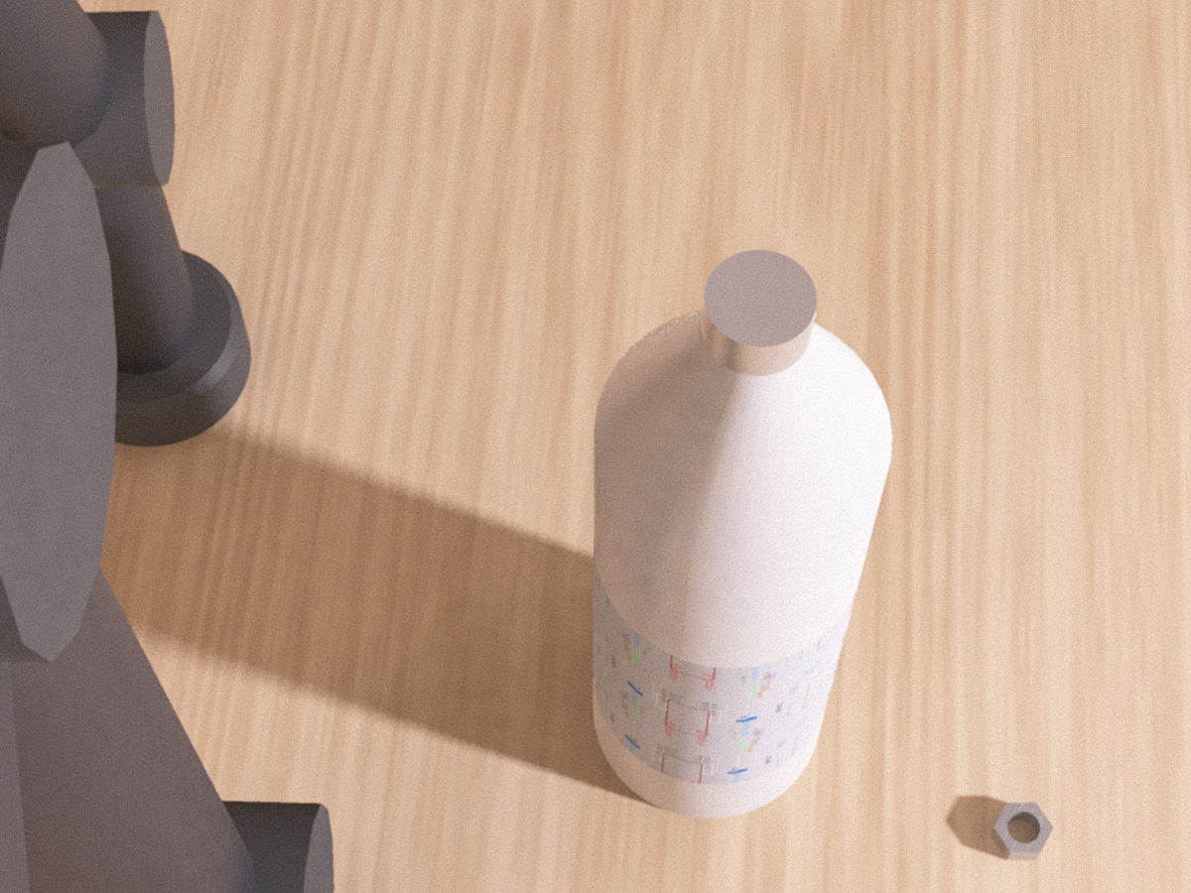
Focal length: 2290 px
- What's the depth of the surface at (934, 72) in this frame?
- Around 102.1 centimeters
- What depth would a depth sensor at the camera report for the nut at (1029, 817)?
- Around 85.9 centimeters
- What depth does the camera see the surface at (586, 637) at?
- Around 89.8 centimeters
- Could you estimate how far the surface at (128, 429) is from the camera?
- Around 91.7 centimeters
